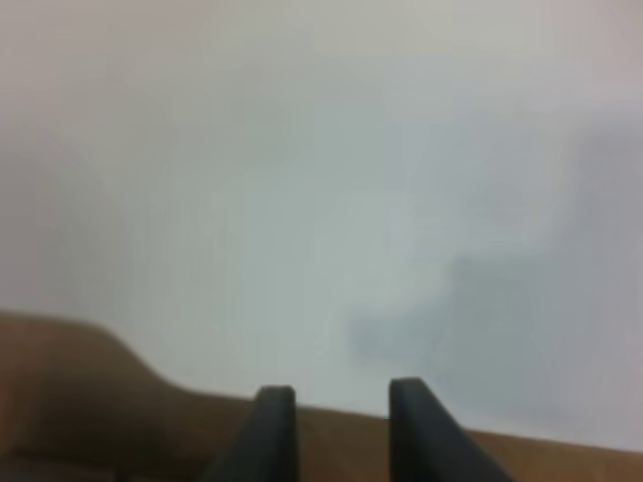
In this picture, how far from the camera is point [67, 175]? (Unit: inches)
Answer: 13.0 in.
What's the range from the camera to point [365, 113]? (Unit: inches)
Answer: 12.7 in.
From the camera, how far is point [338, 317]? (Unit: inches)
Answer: 12.1 in.
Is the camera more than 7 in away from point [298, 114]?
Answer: Yes.
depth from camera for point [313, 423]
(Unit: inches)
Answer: 12.0 in.
